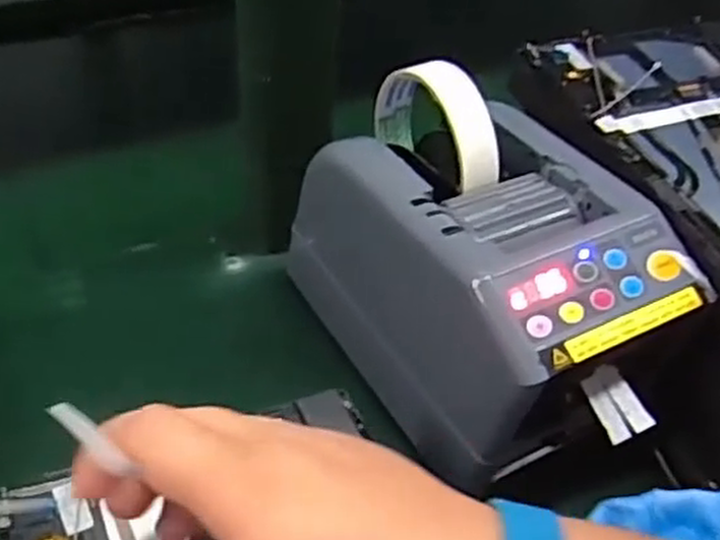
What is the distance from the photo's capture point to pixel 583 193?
1.252ft

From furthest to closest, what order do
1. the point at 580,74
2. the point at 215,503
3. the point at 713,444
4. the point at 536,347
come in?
1. the point at 580,74
2. the point at 713,444
3. the point at 536,347
4. the point at 215,503

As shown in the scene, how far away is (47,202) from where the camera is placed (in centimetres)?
57.8

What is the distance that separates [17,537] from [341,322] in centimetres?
21.4

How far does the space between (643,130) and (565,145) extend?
45mm

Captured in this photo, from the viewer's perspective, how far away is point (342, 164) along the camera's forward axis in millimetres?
406

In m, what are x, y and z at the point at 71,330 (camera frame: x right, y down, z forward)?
(-0.173, 0.038, 0.480)

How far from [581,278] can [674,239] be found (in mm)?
55

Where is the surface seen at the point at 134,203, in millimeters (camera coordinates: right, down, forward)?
(-155, -42, 561)

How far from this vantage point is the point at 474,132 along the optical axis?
0.379 metres

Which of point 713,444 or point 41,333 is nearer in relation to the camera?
point 713,444

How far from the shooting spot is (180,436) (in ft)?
0.701

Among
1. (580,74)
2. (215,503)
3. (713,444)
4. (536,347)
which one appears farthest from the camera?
(580,74)

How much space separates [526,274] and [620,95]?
0.473 ft

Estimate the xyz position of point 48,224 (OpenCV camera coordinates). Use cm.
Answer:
(-21.1, -2.8, 55.2)

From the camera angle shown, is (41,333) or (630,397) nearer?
(630,397)

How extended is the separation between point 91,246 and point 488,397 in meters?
0.303

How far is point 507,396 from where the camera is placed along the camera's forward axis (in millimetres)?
323

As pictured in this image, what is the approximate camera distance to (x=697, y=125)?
0.422 metres

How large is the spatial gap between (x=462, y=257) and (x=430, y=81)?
0.322 ft

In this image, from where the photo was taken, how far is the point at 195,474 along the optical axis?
0.210 m

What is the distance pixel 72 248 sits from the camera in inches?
20.67

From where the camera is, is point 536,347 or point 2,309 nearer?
point 536,347
